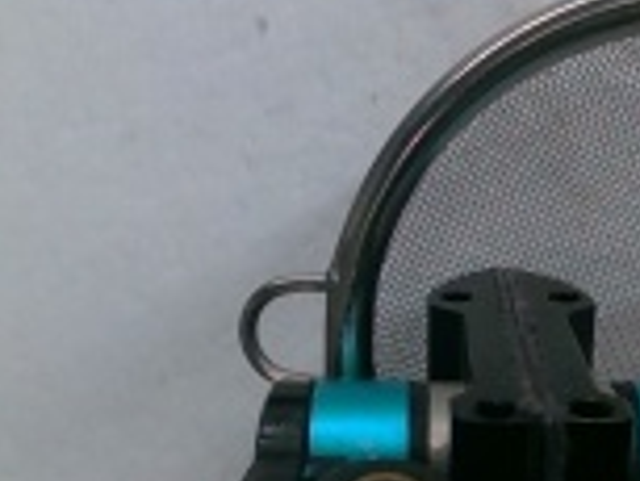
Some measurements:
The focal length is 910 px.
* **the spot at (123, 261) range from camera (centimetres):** 13.2
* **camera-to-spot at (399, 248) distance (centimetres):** 10.5
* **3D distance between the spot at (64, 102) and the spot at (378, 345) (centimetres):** 6.7
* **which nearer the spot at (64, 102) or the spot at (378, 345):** spot at (378, 345)
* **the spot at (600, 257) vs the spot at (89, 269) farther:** spot at (89, 269)
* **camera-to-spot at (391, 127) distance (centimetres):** 12.7
